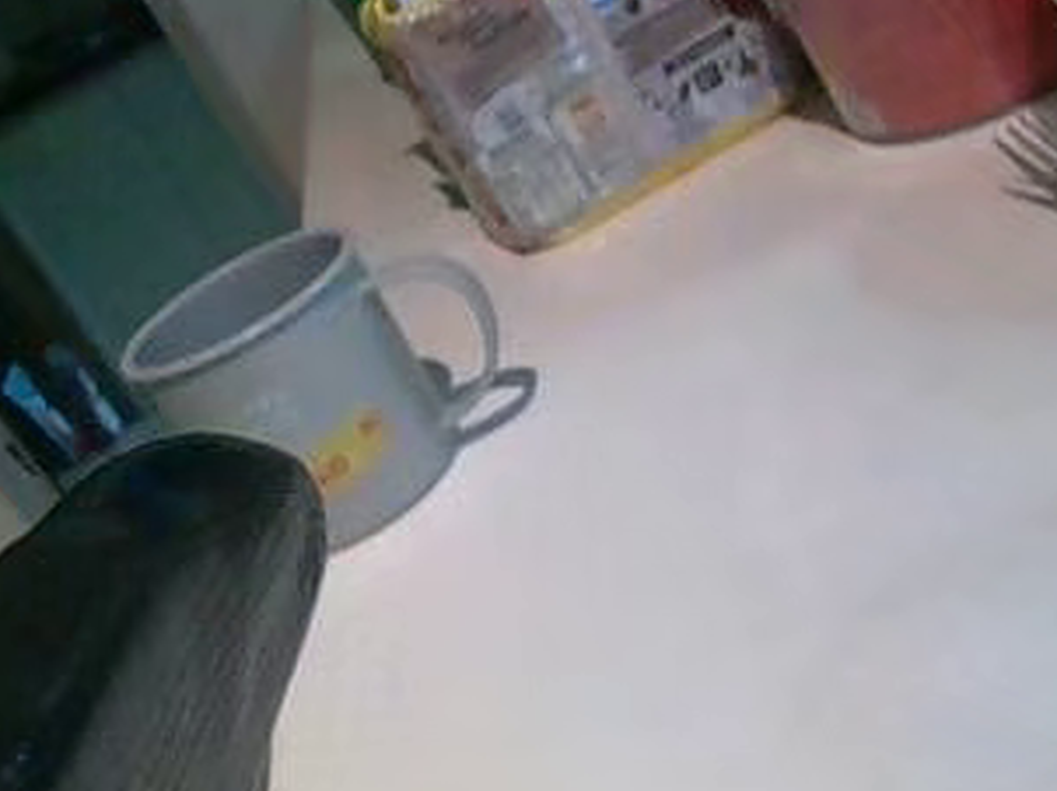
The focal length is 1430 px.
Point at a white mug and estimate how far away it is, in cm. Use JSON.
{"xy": [278, 351], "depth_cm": 41.3}
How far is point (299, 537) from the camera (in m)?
0.10
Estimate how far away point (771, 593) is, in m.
0.33
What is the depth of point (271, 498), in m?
0.09
